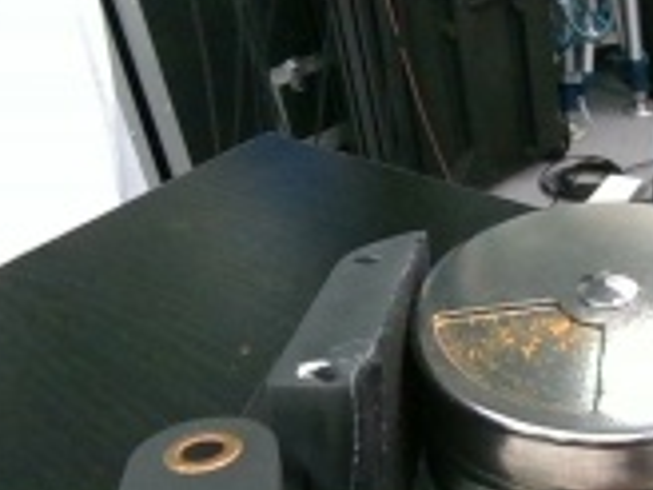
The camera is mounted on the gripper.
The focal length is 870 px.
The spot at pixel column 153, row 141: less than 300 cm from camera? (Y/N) Y
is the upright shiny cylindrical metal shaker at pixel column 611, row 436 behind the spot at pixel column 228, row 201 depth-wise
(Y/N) N
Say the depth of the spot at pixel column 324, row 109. 214.0 cm
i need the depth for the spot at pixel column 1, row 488 20.5 cm
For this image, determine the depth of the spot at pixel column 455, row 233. 25.7 cm
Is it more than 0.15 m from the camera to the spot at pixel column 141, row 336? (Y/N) Y
